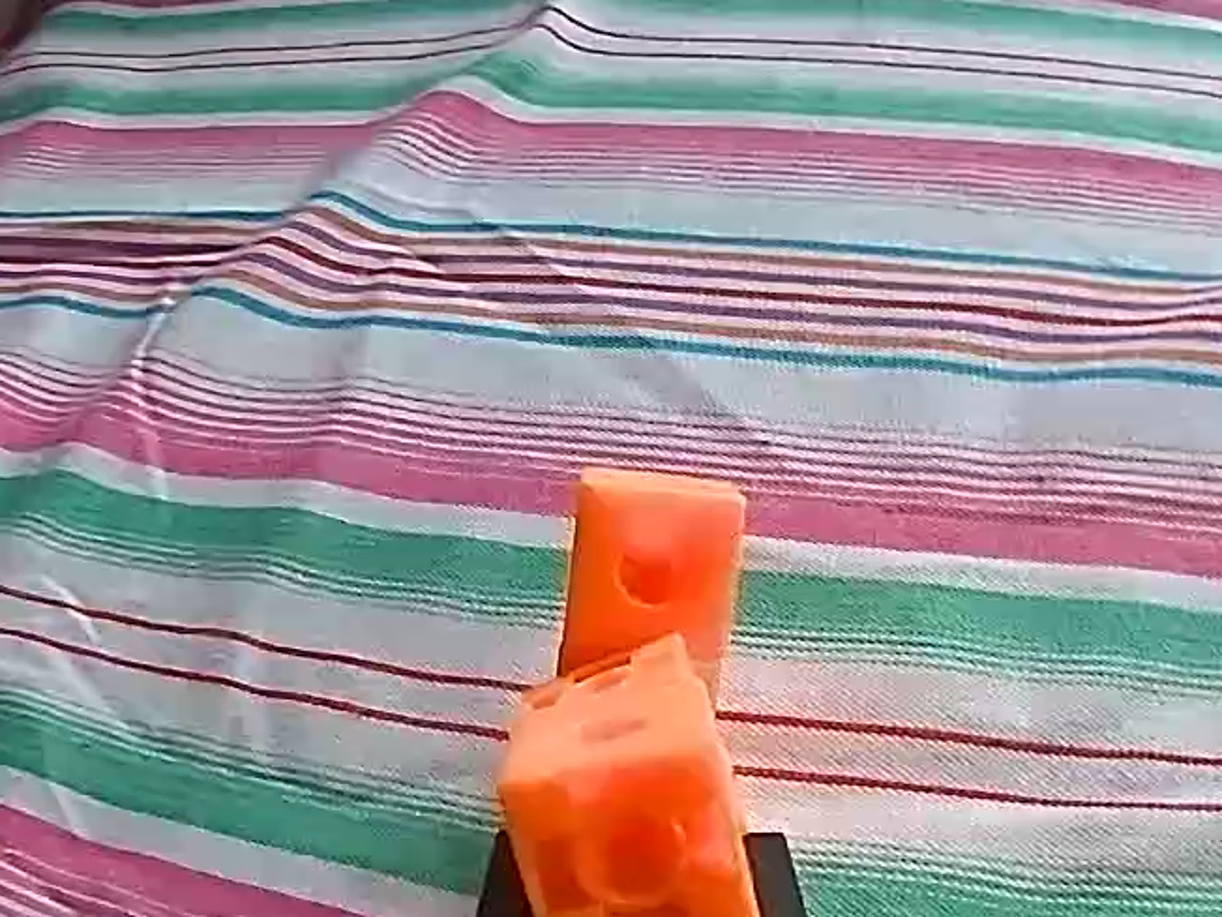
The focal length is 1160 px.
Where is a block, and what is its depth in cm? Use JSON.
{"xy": [615, 786], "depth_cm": 9.8}
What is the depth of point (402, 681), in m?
0.169
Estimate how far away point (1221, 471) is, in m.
0.174
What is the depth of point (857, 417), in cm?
19.0
